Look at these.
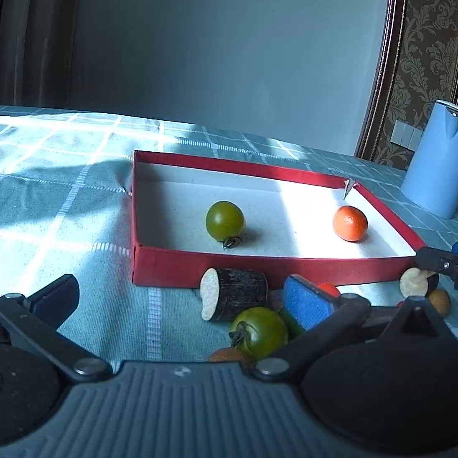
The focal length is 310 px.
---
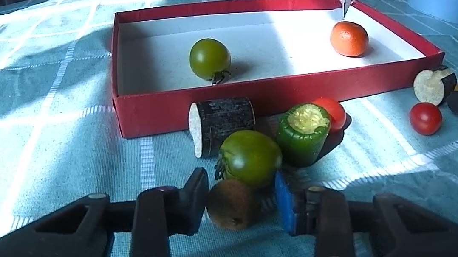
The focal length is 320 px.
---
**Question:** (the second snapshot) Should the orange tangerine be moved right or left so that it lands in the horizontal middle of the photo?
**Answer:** left

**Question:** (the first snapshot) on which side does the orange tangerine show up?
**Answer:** right

